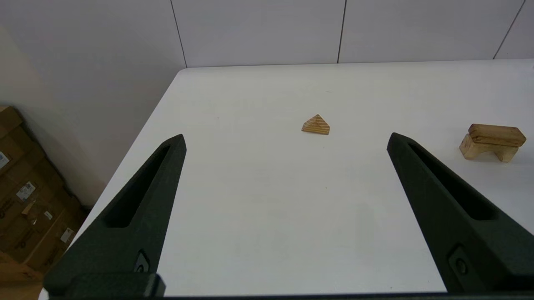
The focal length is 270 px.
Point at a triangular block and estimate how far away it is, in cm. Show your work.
Location: (316, 125)
Edges: (305, 122), (329, 125)
Size in the image = sqrt((329 - 305)^2 + (125 - 122)^2) = 24 px
Actual size ≈ 4.3 cm
Distance = focal length * actual size / size in the image = 270 * 4.3 / 24 = 48.4 cm
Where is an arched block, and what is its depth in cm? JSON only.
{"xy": [474, 149], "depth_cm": 40.3}
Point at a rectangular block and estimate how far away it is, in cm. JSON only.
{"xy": [496, 135], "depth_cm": 38.8}
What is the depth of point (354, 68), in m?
0.674
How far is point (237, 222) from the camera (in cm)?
34.2
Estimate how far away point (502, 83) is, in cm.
59.2
